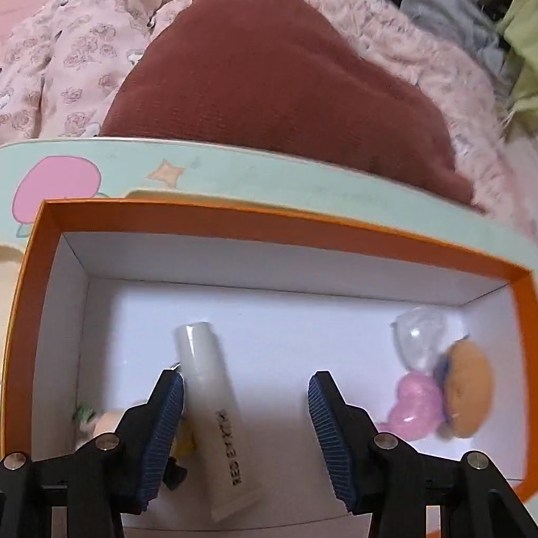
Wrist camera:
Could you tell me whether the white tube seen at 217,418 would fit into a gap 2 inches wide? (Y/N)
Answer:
Y
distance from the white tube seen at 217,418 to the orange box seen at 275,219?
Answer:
3.1 inches
